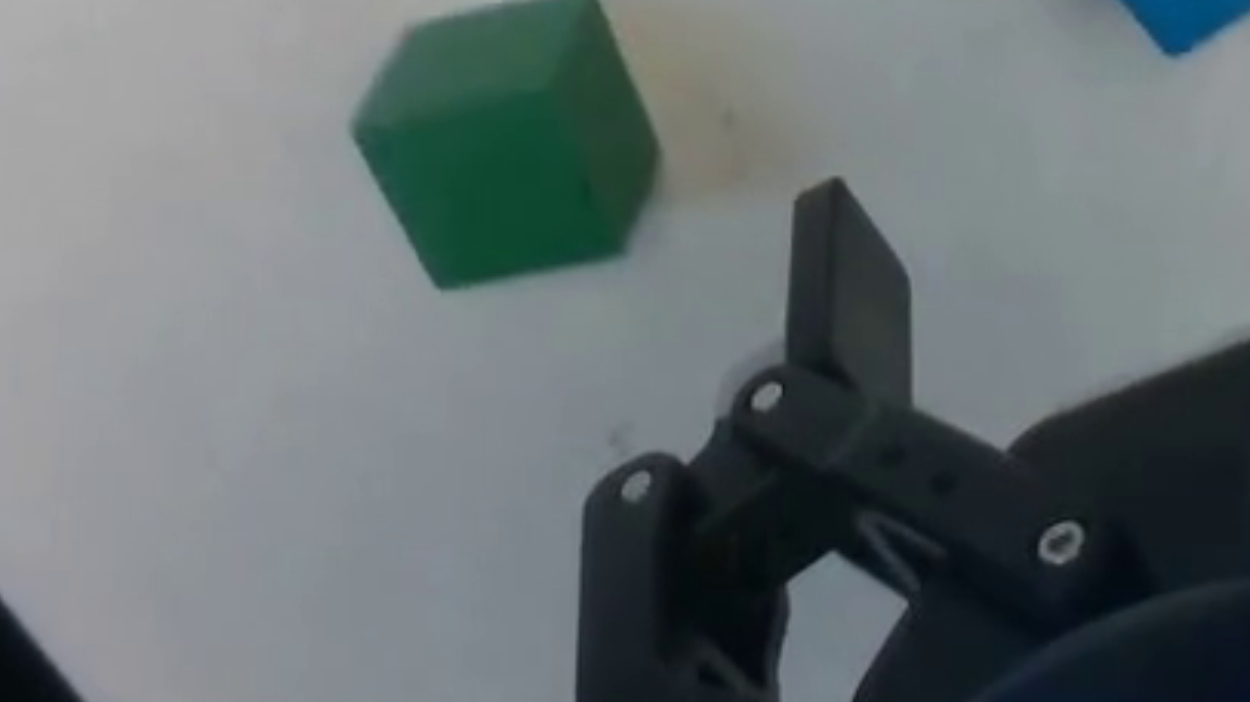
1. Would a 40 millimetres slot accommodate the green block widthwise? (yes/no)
No.
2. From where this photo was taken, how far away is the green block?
422 millimetres.
